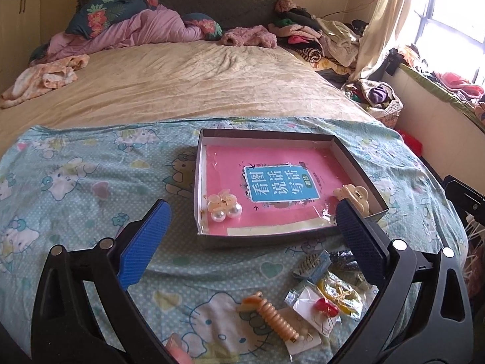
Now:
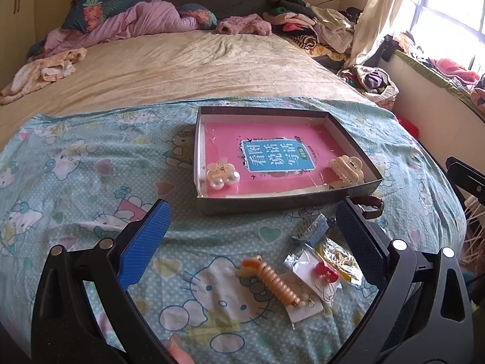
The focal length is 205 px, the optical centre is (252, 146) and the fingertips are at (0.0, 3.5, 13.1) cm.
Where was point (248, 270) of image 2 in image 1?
[248, 306]
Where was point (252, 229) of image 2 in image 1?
[254, 265]
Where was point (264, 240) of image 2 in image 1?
[265, 276]
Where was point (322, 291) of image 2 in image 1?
[321, 326]
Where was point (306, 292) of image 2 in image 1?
[305, 328]
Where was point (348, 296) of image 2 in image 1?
[347, 328]
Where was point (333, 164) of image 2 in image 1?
[339, 193]
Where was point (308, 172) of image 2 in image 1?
[312, 201]
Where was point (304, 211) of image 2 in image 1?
[307, 244]
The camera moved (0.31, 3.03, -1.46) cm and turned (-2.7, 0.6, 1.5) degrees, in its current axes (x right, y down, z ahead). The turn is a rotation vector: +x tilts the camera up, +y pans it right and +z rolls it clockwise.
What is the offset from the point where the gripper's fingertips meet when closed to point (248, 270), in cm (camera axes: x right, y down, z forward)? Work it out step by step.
Match in image 1: (248, 306)
Lens distortion: too large to triangulate
Depth by eye ~ 20.2 cm
Right of the camera ~ -0.4 cm
Down from the camera ~ 14.1 cm
From the fingertips = (right, down, depth) - fingertips = (-0.4, 14.1, 20.2) - (0.0, 3.5, 13.1) = (-0.4, 10.6, 7.1) cm
Between the fingers? no
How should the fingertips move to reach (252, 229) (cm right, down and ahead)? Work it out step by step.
Match in image 1: (254, 265)
Lens distortion: too large to triangulate
Depth by eye ~ 23.5 cm
Right of the camera ~ 0.1 cm
Down from the camera ~ 10.2 cm
From the fingertips = (right, down, depth) - fingertips = (0.1, 10.2, 23.5) - (0.0, 3.5, 13.1) = (0.1, 6.7, 10.4) cm
Between the fingers? no
